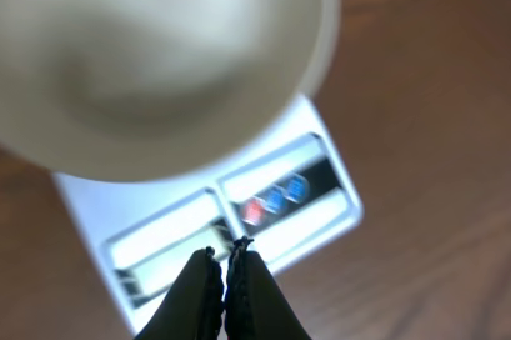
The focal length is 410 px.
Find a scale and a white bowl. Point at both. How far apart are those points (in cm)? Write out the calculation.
Scale: at (276, 195), depth ~ 24.0 cm
White bowl: at (123, 26), depth ~ 22.8 cm
Offset across the image ~ 13.1 cm
Depth offset = 24.0 - 22.8 = 1.2 cm
Distance = sqrt(offset across the image**2 + depth offset**2) = sqrt(13.1**2 + 1.2**2) = 13.2 cm
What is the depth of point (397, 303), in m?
0.257
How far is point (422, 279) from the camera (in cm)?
26.3
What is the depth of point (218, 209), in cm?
23.3
